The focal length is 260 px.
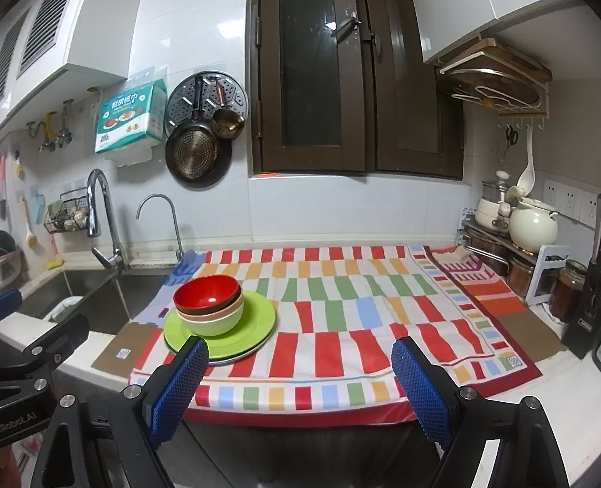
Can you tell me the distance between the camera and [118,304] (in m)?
0.69

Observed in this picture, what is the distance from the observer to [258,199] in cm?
73.6

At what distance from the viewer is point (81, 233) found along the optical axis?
0.77m

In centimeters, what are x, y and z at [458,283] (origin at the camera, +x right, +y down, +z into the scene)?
(40.4, 9.2, 56.4)

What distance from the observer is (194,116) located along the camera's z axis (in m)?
0.63

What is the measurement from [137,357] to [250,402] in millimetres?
222

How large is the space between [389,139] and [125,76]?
0.90 metres

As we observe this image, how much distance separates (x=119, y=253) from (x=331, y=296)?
684 mm

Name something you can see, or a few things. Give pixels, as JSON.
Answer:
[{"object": "knife block", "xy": [597, 304]}]

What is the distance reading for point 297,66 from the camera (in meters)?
0.64

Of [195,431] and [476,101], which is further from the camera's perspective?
[476,101]

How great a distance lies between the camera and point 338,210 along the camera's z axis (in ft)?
2.44

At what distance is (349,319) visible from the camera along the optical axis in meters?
0.45

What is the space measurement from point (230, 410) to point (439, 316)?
0.41 meters

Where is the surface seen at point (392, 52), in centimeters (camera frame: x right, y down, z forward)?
(29.4, -62.9, 62.9)

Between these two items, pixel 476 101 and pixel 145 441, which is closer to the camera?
pixel 145 441

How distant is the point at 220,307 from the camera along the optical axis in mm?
361

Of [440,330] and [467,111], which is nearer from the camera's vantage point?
[440,330]
